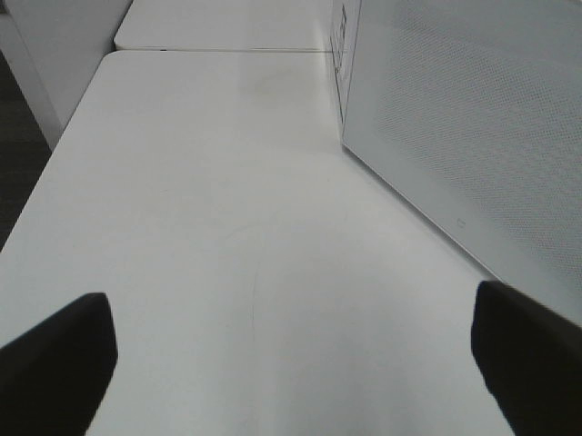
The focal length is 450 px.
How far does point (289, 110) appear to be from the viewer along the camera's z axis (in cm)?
60.4

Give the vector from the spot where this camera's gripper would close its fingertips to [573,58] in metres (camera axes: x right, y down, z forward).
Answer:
(0.173, -0.117, 0.155)

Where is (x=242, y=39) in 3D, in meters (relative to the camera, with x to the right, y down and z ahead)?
(-0.076, -0.258, 0.730)

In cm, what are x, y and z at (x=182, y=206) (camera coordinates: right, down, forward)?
(-11.6, 0.9, 48.6)

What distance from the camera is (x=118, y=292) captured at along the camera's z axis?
1.358 feet

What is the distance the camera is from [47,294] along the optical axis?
0.412 meters

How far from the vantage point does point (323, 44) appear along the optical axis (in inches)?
28.32

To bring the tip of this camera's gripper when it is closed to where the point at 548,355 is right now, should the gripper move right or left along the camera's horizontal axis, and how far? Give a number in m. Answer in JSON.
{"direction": "right", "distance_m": 0.051}

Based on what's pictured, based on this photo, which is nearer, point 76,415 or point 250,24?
point 76,415

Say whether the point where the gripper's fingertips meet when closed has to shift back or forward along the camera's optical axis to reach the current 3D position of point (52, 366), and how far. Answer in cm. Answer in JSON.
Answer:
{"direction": "back", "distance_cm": 2.9}

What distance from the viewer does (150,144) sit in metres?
0.555

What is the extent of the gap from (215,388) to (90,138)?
35.9 centimetres

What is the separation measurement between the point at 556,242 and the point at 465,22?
0.178 meters

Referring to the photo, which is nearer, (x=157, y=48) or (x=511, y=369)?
(x=511, y=369)

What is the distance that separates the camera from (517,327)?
0.100 meters

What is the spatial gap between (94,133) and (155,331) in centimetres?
29.6

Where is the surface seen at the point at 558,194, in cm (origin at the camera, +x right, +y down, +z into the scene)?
(19.2, -0.2, 32.3)

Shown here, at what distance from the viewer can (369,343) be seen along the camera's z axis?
0.382 m

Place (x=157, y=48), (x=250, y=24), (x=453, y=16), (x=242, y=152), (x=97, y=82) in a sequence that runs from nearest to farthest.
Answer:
(x=453, y=16) → (x=242, y=152) → (x=97, y=82) → (x=157, y=48) → (x=250, y=24)

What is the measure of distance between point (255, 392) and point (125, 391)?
0.336 feet

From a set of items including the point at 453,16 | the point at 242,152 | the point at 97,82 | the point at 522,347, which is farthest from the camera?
the point at 97,82

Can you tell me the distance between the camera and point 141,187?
0.505 metres

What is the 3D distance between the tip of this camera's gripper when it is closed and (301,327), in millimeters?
282

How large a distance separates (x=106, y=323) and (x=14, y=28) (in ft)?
1.539

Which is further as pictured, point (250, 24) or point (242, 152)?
point (250, 24)

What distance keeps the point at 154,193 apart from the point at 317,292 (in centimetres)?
21.7

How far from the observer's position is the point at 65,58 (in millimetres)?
573
